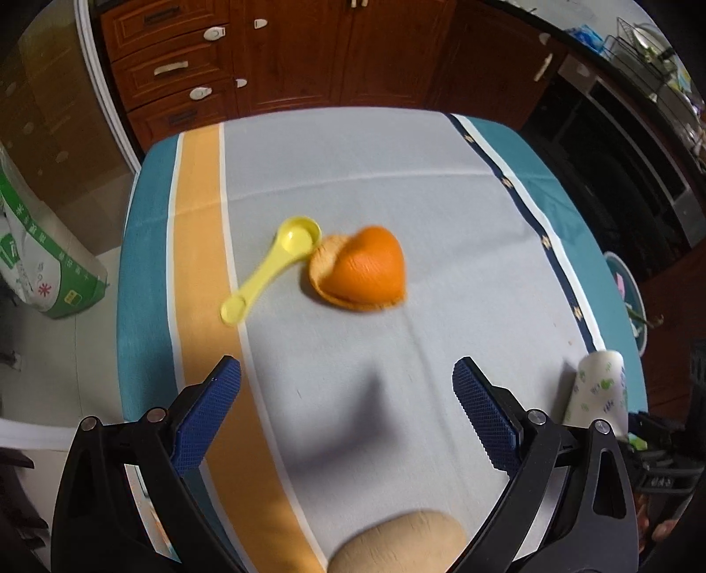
Which is further off, the spot at (172, 426) or the spot at (279, 317)? -> The farther one is the spot at (279, 317).
What's the camera depth reading for the spot at (207, 88) in cm? No need to be exact. -> 66 cm, roughly.
Could you estimate how far the spot at (299, 108) is from the camera in cm? No need to be exact. -> About 89 cm from the camera.
Give me the depth of the spot at (380, 401). (Unit: cm) No need to be exact. -> I'd say 16 cm.
Out of the spot at (443, 195) and the spot at (380, 354), which is closer in? -> The closer one is the spot at (380, 354).
